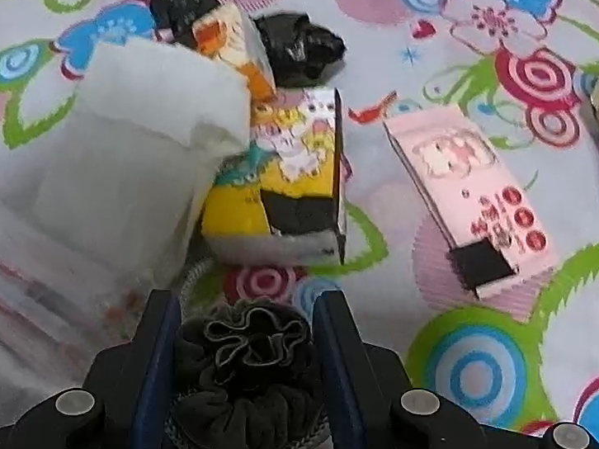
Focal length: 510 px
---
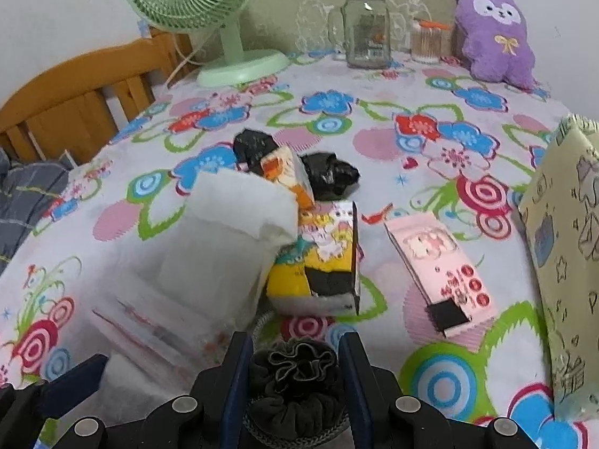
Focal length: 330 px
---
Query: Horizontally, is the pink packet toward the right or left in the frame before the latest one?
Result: Right.
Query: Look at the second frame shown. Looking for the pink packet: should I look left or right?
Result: Right.
